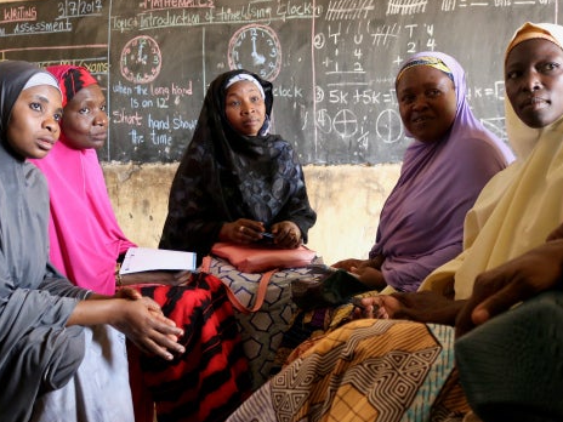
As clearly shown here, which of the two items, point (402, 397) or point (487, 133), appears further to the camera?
point (487, 133)

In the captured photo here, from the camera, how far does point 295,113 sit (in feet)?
16.8

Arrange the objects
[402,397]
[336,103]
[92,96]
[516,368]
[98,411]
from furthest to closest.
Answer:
[336,103], [92,96], [98,411], [402,397], [516,368]

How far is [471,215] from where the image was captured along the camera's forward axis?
7.28ft

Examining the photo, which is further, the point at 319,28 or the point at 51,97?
the point at 319,28

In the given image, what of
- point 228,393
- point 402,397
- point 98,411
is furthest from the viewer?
point 228,393

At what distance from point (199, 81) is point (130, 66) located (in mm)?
569

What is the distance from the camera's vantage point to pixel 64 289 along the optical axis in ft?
7.33

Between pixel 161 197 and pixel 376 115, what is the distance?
1.70m

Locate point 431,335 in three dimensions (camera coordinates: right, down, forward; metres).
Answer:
(0.32, 0.26, 1.57)

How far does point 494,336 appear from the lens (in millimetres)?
1148

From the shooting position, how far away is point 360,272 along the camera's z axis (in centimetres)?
269

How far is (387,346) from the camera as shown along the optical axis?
1598 mm

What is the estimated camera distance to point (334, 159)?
5071mm

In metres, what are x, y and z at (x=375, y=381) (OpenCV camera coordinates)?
(0.20, 0.36, 1.56)

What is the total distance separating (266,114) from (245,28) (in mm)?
2036

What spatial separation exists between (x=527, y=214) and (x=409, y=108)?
2.61 feet

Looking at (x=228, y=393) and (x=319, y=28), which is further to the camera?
(x=319, y=28)

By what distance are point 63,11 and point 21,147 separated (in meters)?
3.95

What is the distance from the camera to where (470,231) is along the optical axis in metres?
2.23

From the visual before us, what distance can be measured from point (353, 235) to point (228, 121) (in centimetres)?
210

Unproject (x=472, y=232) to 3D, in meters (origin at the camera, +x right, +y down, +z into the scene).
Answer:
(0.57, 0.06, 2.22)

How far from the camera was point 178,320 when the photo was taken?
2.35 meters
